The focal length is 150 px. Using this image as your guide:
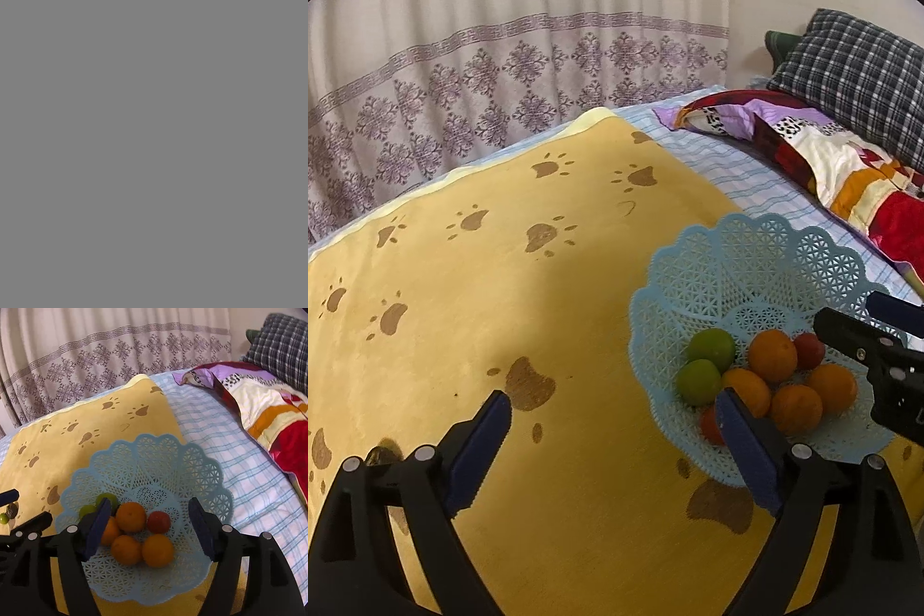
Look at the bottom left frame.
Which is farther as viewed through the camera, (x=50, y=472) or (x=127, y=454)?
(x=50, y=472)

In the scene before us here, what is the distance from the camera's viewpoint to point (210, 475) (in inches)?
6.37

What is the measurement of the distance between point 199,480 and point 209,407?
25.3cm

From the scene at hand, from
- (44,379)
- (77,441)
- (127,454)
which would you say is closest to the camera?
(127,454)

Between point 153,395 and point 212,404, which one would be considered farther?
point 153,395

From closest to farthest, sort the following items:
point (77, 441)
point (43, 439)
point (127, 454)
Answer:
point (127, 454), point (77, 441), point (43, 439)

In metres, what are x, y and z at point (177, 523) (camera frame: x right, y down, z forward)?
(0.031, 0.079, 0.174)

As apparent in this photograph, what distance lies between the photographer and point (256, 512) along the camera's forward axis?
0.155 m

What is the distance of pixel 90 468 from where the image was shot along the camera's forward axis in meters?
0.212

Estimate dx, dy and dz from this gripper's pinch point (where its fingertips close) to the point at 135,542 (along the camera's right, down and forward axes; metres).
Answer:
(-0.016, 0.051, 0.012)

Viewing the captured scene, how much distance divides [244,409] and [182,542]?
10.75 inches

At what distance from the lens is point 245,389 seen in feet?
0.826

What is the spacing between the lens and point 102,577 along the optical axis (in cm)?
11.5

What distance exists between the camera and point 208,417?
31.6cm

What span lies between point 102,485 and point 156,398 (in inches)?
11.38

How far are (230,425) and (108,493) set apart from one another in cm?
28.1

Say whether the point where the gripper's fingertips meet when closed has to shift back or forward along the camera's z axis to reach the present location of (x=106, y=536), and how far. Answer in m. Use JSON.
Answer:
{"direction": "forward", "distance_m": 0.024}

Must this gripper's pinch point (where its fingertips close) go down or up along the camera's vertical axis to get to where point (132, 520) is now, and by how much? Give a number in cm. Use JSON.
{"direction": "down", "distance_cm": 2.9}

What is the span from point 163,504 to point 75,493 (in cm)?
13.1

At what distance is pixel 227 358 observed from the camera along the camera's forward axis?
2.454ft

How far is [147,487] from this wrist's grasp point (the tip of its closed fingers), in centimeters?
9.1

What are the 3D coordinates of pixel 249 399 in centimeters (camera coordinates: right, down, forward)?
(20.8, -13.6, 24.4)

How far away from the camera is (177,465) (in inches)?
8.05

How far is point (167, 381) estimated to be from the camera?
1.544ft

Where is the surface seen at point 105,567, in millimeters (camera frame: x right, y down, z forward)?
(-56, 125, 132)

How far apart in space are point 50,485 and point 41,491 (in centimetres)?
3.0
